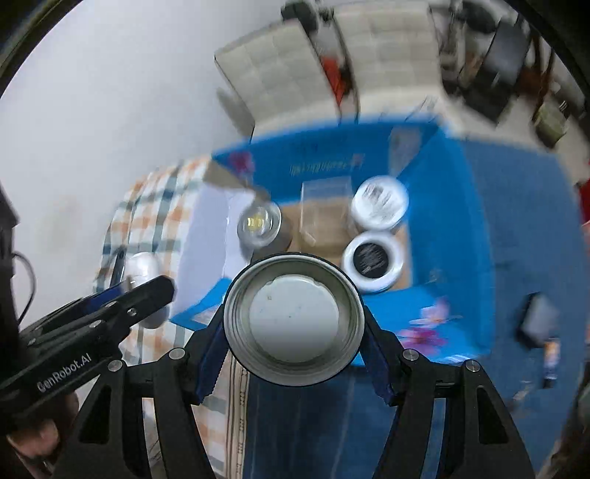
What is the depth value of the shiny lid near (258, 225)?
Roughly 0.306 m.

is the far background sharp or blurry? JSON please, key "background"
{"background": "blurry"}

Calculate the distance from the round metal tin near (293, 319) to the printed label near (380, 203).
Roughly 0.217 m.

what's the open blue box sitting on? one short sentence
It's on a table covered with cloth, part plain blue and part checked.

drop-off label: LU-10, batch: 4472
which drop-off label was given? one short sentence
The drop-off label is LU-10.

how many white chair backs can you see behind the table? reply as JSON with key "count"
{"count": 2}

